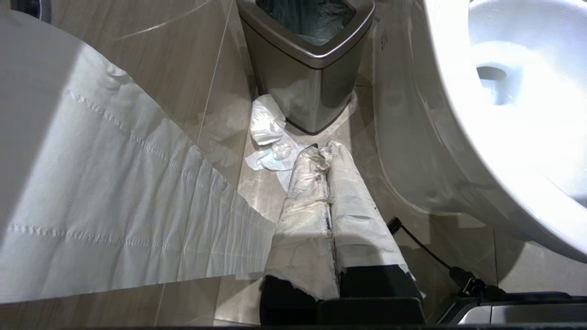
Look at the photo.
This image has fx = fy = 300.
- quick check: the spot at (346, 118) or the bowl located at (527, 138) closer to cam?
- The bowl located at (527, 138).
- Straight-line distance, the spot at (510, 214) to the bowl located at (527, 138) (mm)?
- 256 millimeters.
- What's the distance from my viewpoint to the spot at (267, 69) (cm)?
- 65.7 centimeters.
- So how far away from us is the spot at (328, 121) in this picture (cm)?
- 79.8 centimeters.
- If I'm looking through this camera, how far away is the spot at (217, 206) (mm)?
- 318 millimeters.
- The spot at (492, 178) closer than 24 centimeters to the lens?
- No.
